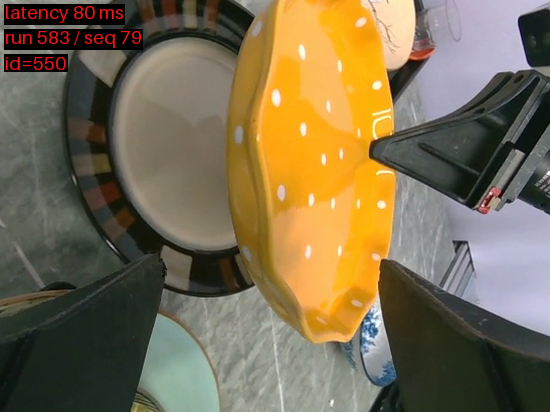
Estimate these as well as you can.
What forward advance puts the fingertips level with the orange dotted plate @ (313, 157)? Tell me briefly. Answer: Around 8.0 cm to go.
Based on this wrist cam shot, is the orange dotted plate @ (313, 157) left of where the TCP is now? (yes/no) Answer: No.
